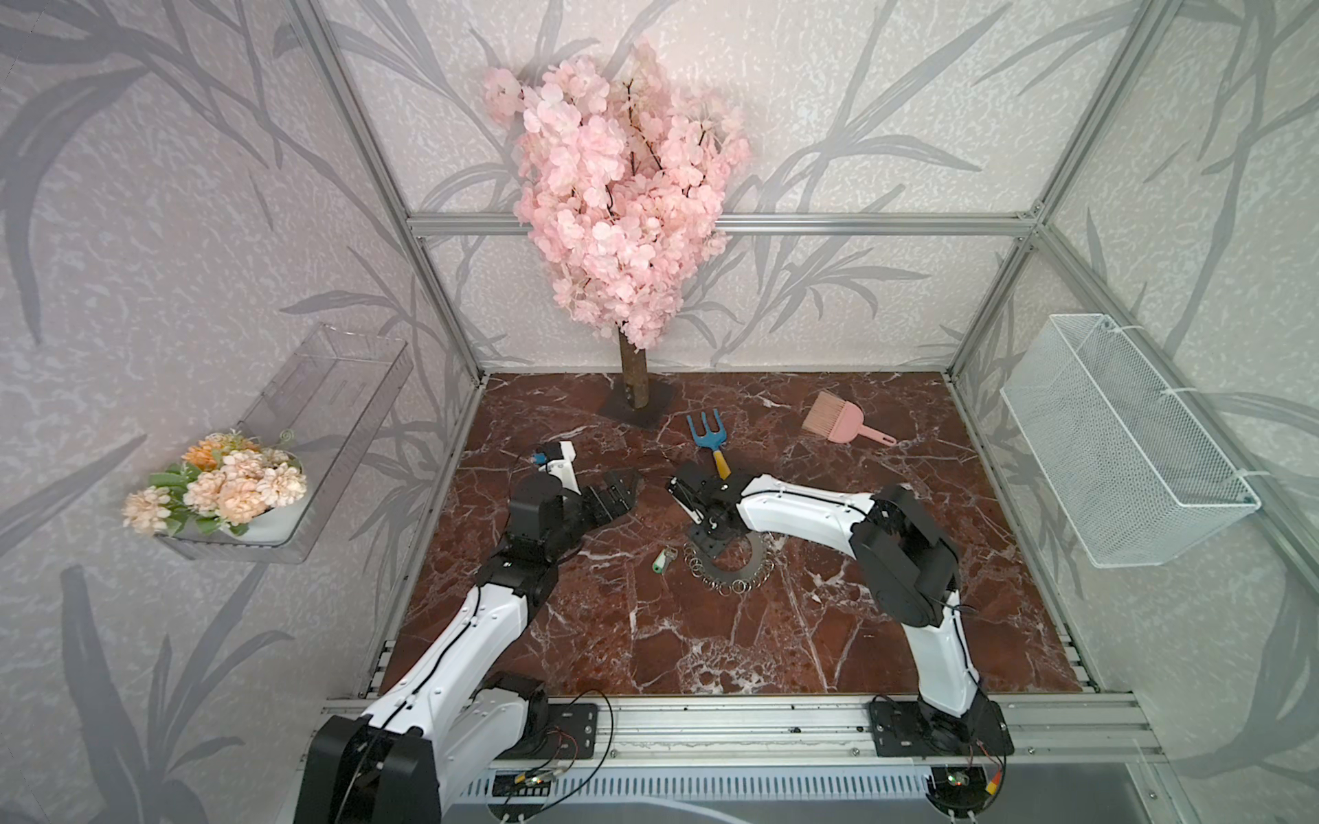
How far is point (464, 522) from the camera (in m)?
0.974
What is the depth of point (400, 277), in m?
0.980
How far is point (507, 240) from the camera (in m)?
1.005
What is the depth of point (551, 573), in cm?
63.2
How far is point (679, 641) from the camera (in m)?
0.839
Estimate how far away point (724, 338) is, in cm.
121.2
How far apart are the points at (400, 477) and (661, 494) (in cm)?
50.7
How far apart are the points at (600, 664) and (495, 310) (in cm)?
76.6
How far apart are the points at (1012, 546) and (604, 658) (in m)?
0.768
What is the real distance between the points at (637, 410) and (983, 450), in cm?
79.0
